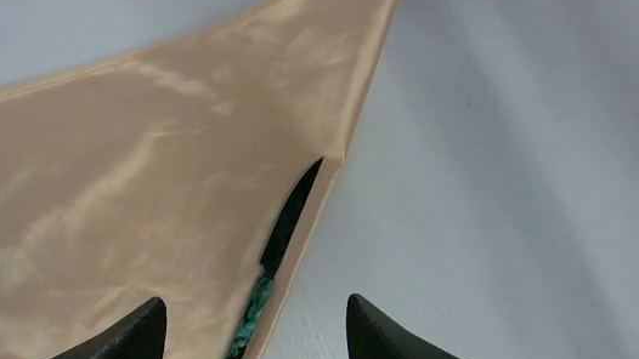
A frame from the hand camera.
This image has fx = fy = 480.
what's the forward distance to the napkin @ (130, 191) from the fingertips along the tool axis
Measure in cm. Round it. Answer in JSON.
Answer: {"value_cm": 21}
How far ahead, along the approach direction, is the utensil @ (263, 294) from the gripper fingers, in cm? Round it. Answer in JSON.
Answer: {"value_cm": 14}
